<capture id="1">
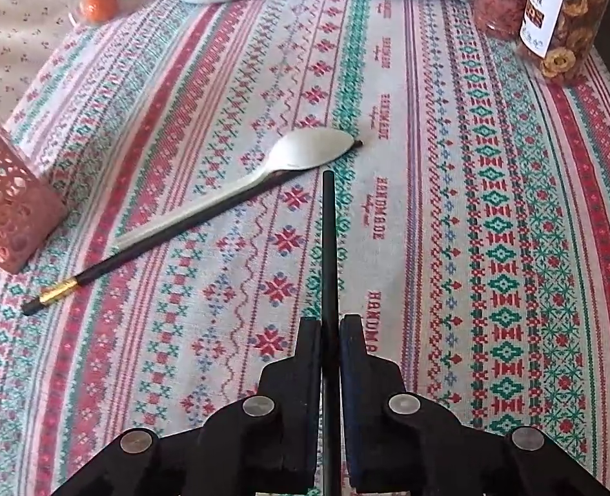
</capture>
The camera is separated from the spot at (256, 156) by 24.4cm.
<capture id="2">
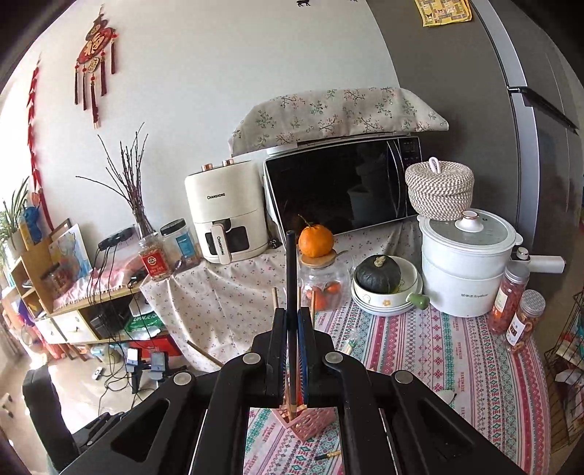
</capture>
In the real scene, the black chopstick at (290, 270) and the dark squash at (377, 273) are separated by 35.3cm, point to point.
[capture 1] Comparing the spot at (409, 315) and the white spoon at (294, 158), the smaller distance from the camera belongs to the spot at (409, 315).
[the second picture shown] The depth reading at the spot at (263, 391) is 6.7cm.
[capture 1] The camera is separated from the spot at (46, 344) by 20.4cm.
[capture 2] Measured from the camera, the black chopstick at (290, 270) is 14.1cm away.
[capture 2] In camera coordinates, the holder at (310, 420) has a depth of 24.4cm.
